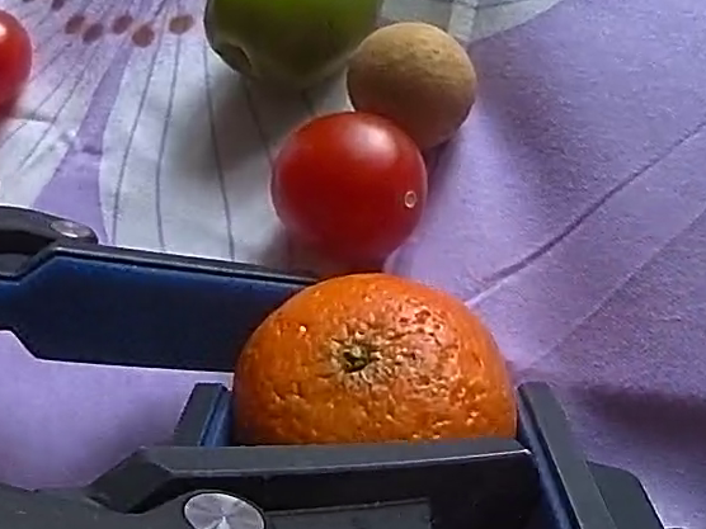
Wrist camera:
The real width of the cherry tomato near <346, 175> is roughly 2.7 cm.
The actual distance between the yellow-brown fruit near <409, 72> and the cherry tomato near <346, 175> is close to 2.6 cm.
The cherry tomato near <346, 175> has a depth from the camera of 13.4 cm.
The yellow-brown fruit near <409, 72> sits 14.7 cm from the camera.
